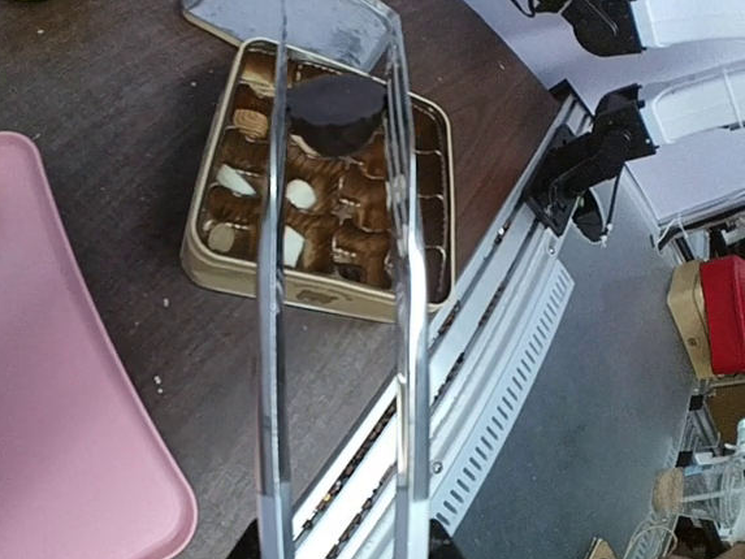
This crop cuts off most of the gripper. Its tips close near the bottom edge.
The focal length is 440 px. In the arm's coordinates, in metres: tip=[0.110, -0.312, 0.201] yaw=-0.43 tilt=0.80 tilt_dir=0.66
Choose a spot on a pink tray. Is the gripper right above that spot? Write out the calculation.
Pink tray: at (52, 495)
Going straight down, the gripper lands at: (215, 466)
Gap right in the image ≈ -0.105 m
Gap up in the image ≈ -0.026 m
Image right, in the arm's axes = (cos(yaw), sin(yaw)) = (cos(-0.43), sin(-0.43)) = (0.909, -0.417)
Image up, in the arm's axes = (-sin(yaw), cos(yaw)) = (0.417, 0.909)
Move = gap right · image right + gap up · image up = -0.105 · (0.909, -0.417) + (-0.026) · (0.417, 0.909) = (-0.106, 0.020) m
Target = tip + move = (0.110, -0.312) + (-0.106, 0.020) = (0.004, -0.292) m
Length of the move = √((-0.106)² + 0.020²) = 0.108 m
Lined up (within 0.02 m)? 0.108 ≥ 0.02, so no
